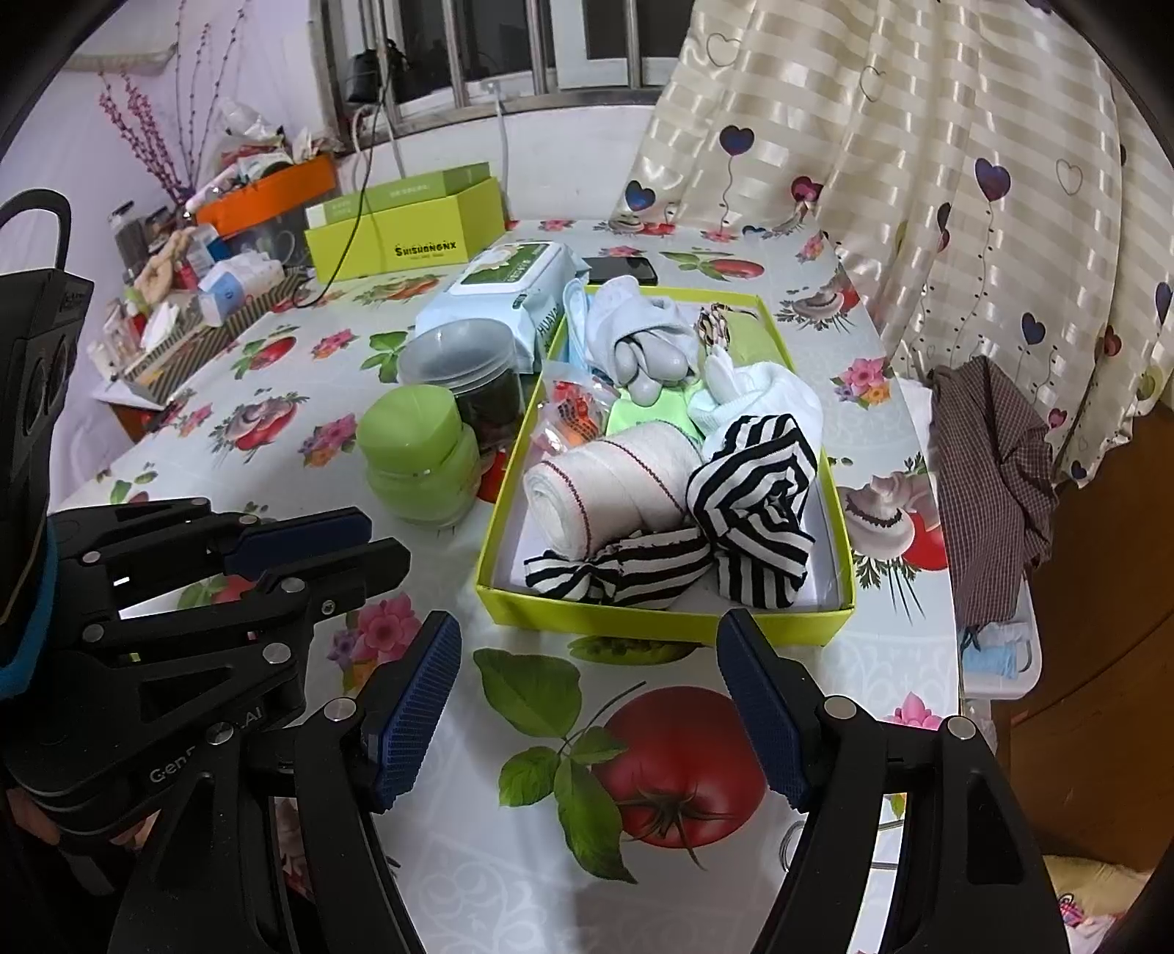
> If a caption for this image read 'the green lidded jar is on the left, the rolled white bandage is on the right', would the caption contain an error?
No.
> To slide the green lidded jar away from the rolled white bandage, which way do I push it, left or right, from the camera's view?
Left.
